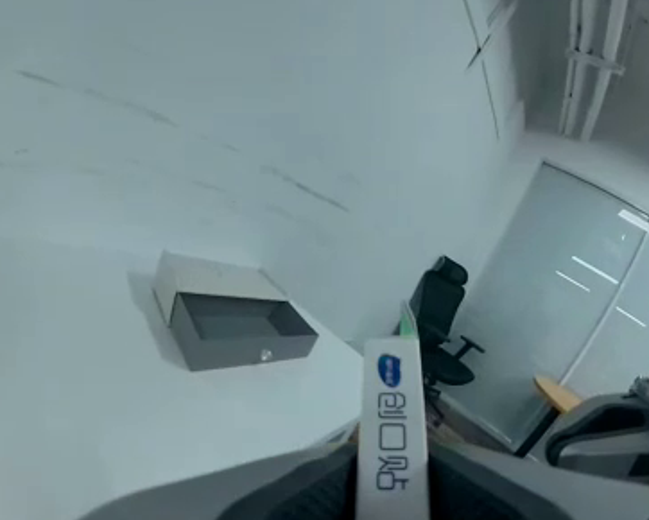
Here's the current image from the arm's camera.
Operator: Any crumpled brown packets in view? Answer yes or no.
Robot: no
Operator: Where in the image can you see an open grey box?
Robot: (x=228, y=329)
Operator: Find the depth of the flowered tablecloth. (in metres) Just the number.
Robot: not in view
